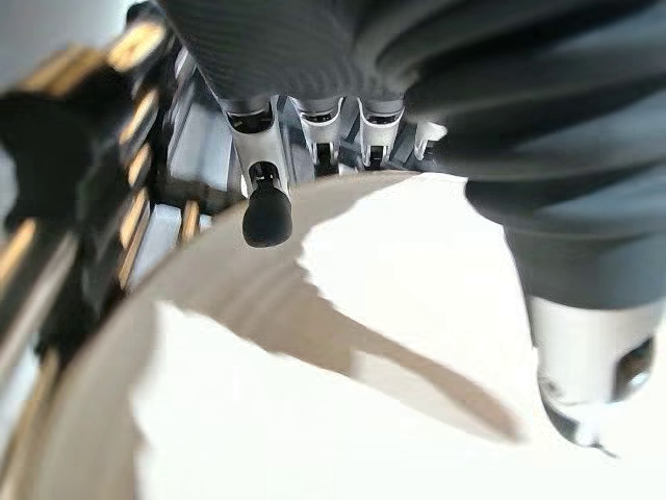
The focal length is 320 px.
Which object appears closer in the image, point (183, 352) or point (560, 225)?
point (560, 225)

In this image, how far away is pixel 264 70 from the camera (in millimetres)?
72

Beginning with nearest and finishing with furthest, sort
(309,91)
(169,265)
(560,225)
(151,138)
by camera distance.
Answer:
(560,225)
(309,91)
(169,265)
(151,138)

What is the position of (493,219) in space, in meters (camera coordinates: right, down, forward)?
(0.030, -0.010, 0.063)

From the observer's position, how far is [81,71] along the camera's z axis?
12.2 cm

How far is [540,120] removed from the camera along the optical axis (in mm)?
47

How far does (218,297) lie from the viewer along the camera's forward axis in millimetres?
124

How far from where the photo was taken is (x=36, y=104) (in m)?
0.104

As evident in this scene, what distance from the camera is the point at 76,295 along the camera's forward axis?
106mm

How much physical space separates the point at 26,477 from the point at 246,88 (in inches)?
4.71

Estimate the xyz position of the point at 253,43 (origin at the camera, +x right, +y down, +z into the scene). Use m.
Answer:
(-0.017, -0.045, 0.065)

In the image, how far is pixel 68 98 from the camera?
0.362ft

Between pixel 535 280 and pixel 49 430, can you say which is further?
pixel 49 430

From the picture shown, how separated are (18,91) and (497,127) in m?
0.141

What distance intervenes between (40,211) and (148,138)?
0.221ft

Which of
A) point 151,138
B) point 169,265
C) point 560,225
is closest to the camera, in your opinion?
point 560,225

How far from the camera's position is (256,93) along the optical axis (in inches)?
3.20

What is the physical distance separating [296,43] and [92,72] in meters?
0.113

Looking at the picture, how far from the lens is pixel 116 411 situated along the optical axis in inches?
4.06

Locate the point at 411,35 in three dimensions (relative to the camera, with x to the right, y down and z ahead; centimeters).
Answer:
(1.0, -3.4, 4.8)

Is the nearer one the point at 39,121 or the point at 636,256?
the point at 636,256

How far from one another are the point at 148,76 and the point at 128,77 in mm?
17

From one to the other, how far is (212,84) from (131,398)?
0.098 m
